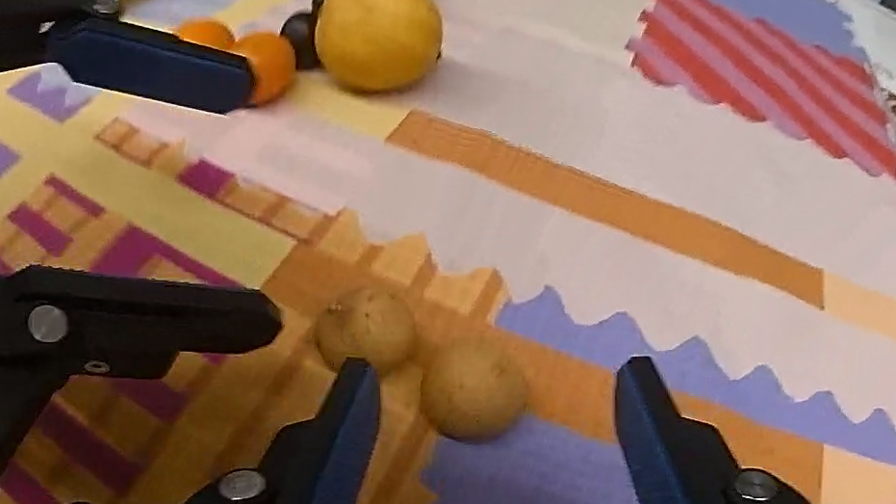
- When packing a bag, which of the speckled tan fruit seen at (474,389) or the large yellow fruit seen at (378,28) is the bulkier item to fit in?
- the large yellow fruit
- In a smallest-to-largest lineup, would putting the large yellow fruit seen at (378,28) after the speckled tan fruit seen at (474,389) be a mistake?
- no
